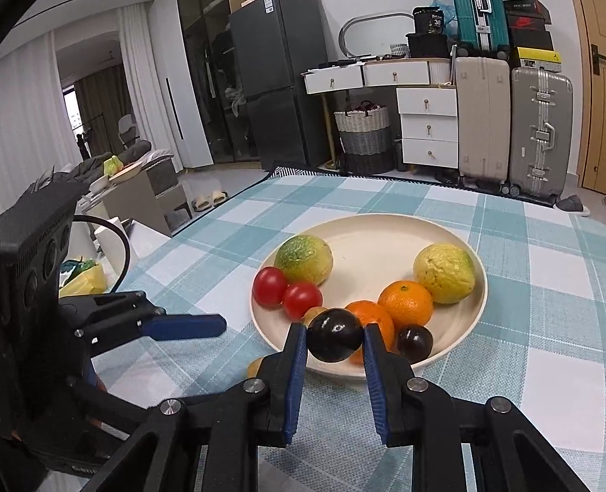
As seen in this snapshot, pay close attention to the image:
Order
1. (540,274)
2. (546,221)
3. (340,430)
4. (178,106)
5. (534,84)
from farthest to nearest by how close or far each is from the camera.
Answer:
(178,106), (534,84), (546,221), (540,274), (340,430)

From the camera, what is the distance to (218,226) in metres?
0.457

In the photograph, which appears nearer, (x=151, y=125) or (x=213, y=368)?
(x=213, y=368)

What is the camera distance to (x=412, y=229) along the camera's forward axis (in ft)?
0.884

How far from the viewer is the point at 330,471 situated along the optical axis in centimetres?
11.5

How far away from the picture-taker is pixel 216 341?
241 millimetres

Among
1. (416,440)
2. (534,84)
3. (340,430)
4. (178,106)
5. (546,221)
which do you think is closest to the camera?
(416,440)

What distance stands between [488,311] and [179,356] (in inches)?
10.82

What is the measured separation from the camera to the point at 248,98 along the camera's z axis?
1901mm

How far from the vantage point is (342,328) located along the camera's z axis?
115 millimetres

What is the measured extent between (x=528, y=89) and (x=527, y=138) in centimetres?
25.9

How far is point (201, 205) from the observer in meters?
1.813

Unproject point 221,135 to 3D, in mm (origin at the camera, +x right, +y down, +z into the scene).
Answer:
(-820, -1082, 2500)

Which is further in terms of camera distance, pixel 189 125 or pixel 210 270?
pixel 189 125

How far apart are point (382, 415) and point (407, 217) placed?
0.764ft

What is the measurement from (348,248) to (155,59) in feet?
11.622

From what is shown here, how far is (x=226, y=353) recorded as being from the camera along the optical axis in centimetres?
22.6

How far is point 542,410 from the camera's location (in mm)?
98

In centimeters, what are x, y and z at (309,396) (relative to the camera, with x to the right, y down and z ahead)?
(0.2, 9.8, 16.3)

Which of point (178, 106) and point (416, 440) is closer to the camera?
point (416, 440)

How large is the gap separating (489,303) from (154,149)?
11.492 ft

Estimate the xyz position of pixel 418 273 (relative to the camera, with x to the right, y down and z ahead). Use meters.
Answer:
(0.084, 0.019, 0.190)

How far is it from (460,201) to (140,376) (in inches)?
17.15
